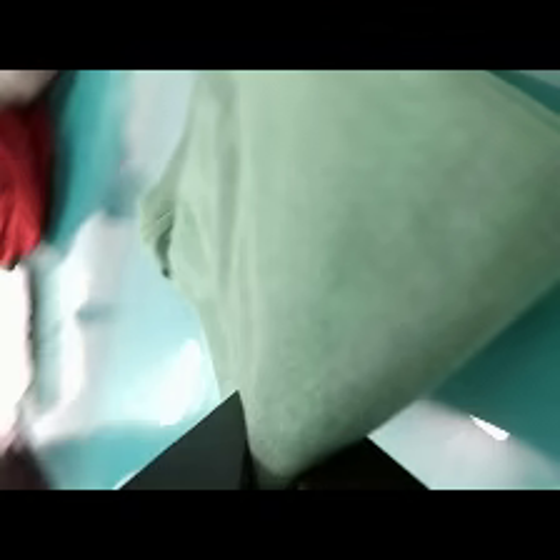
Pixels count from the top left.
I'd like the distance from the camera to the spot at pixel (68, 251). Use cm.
56.0 centimeters
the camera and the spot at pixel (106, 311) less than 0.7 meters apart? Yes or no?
Yes
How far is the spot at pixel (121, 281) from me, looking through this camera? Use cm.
47.5 centimeters
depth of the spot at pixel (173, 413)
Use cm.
42.3 centimeters
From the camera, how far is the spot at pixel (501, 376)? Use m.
0.227 meters
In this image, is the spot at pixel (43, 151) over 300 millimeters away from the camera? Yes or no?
Yes
